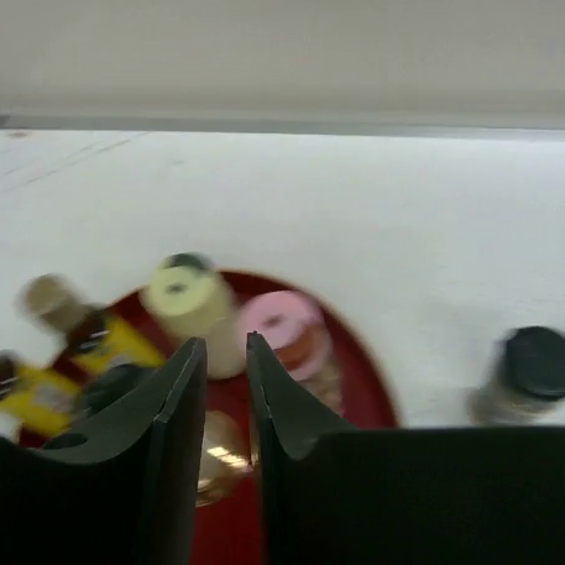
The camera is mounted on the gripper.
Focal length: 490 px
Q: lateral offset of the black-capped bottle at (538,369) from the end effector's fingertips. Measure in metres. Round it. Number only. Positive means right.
0.16
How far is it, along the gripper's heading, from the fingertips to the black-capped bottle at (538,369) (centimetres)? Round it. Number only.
4
